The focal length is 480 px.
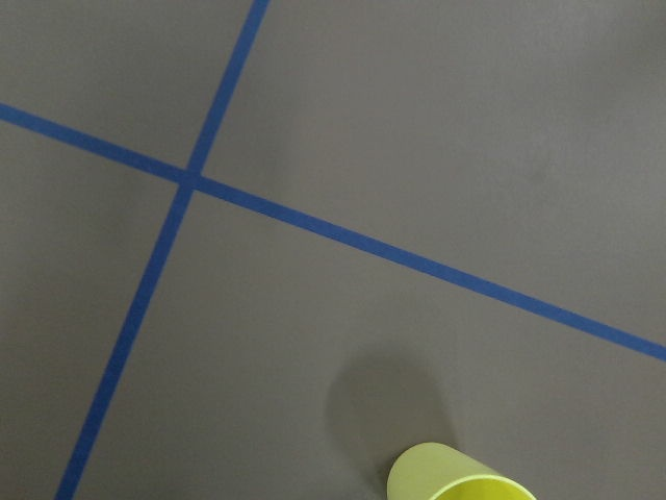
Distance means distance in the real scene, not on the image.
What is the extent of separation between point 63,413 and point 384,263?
0.734 feet

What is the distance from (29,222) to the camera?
0.988 ft

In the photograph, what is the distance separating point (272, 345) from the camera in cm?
31.7

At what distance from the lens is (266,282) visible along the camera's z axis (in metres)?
0.32

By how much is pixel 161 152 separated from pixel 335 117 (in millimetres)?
118

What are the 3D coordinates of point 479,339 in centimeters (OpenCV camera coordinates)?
(10.1, 6.0, 33.7)

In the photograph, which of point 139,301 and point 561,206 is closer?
point 139,301

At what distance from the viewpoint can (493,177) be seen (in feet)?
1.13

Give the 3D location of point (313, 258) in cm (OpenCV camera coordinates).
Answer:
(-1.3, 0.4, 32.4)

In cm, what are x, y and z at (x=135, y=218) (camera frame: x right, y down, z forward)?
(-12.7, -2.2, 31.0)

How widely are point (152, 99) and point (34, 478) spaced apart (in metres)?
0.25

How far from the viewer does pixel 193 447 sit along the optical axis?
0.31 m

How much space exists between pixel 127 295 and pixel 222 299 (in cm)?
5.9

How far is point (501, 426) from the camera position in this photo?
335 millimetres

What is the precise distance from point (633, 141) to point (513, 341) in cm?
17.7

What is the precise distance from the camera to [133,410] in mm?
303

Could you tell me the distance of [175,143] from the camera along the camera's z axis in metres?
0.32

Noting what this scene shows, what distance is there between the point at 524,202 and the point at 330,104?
15.5cm

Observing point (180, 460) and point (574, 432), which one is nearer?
point (180, 460)

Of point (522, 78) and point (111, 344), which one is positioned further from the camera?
point (522, 78)

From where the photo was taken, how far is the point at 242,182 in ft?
1.05
